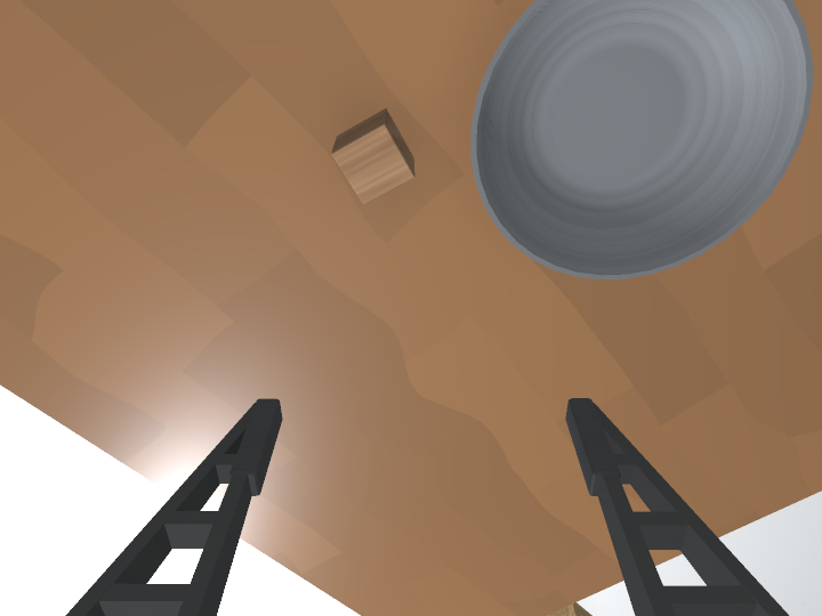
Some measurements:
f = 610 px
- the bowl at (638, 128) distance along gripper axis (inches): 9
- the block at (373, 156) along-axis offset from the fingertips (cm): 19
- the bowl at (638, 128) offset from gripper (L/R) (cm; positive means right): 12
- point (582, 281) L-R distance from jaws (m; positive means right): 0.11
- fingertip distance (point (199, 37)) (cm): 26
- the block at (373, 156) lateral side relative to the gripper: left
